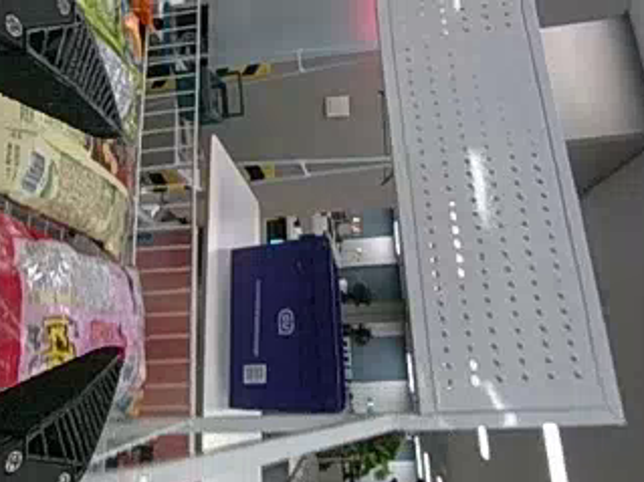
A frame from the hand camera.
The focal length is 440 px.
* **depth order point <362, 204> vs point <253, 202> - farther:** point <362, 204>
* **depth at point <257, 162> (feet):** 7
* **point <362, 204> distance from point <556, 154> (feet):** 8
